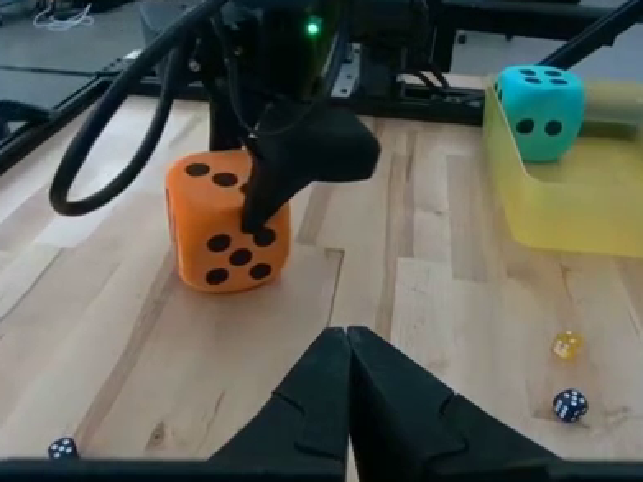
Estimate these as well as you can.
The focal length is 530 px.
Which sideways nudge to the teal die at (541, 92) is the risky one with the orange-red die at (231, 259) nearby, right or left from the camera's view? left
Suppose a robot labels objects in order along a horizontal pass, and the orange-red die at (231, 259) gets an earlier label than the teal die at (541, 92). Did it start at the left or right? left
